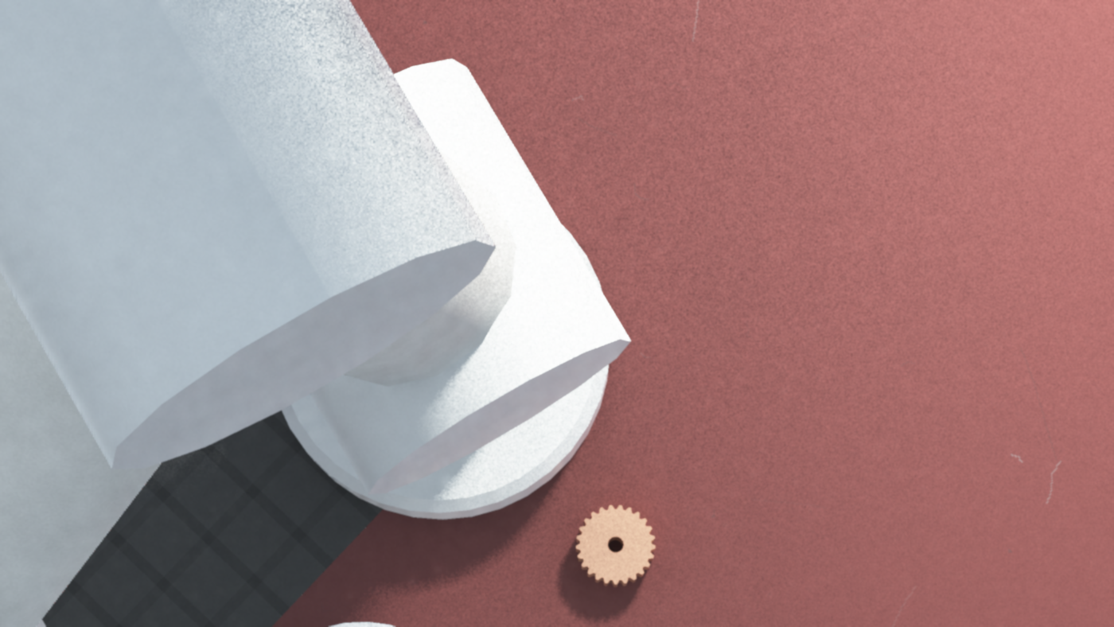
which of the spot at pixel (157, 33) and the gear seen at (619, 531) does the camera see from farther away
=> gear seen at (619, 531)
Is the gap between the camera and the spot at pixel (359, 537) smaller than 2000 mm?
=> yes
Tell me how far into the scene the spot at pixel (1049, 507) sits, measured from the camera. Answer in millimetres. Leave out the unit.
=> 1017
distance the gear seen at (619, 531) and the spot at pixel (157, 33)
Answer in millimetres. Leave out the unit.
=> 476
